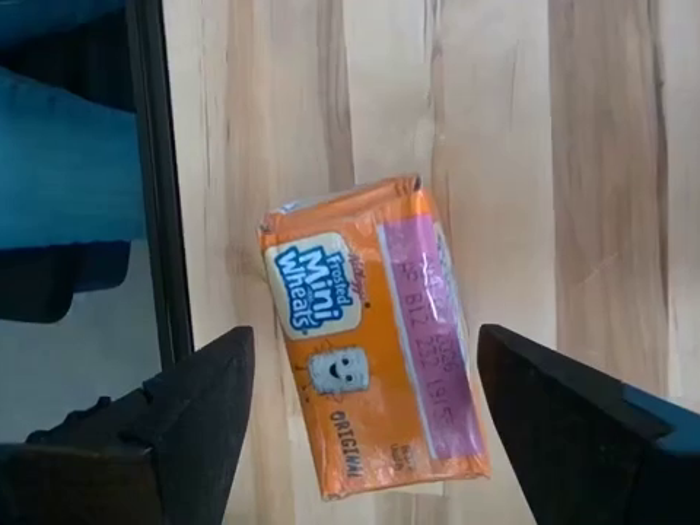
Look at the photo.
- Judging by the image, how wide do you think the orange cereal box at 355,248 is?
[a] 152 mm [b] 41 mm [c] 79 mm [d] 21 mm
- b
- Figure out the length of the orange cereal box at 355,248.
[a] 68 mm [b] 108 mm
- a
